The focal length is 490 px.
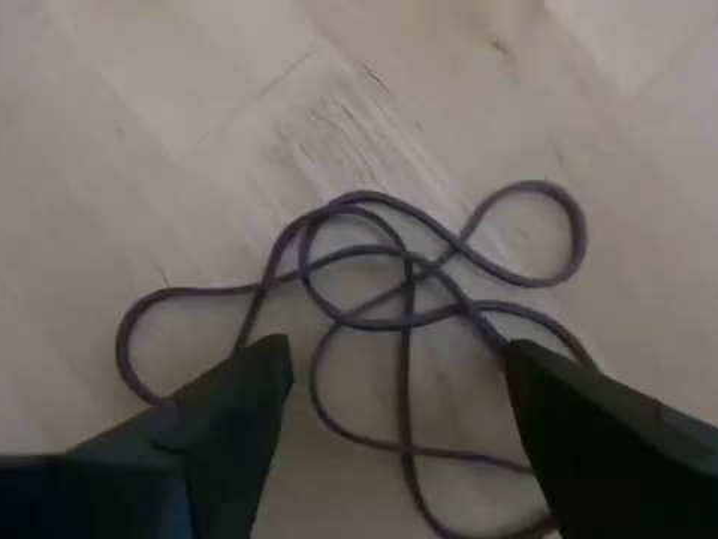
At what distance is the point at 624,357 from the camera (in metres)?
0.095

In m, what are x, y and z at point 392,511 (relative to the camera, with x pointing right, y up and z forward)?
(0.006, -0.045, 0.089)

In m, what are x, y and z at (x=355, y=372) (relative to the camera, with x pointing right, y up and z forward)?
(-0.001, -0.019, 0.090)

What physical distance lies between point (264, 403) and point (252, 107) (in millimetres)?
54

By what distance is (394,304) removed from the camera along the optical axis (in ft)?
0.297

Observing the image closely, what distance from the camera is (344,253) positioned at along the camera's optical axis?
9.0cm

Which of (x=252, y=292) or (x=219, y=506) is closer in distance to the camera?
(x=219, y=506)

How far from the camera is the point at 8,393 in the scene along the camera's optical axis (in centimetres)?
8.3

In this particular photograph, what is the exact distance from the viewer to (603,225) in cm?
9.5

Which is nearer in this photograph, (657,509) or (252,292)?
(657,509)

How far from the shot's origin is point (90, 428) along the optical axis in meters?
0.085

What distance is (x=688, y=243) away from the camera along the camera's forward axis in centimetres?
9.7

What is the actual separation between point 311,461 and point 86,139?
0.233 ft

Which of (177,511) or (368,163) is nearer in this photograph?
(177,511)

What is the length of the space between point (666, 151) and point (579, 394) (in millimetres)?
54

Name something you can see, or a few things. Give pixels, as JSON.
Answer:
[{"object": "tangled dark band", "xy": [383, 300]}]

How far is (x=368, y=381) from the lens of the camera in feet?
0.295

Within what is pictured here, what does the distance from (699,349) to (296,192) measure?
8.5 cm
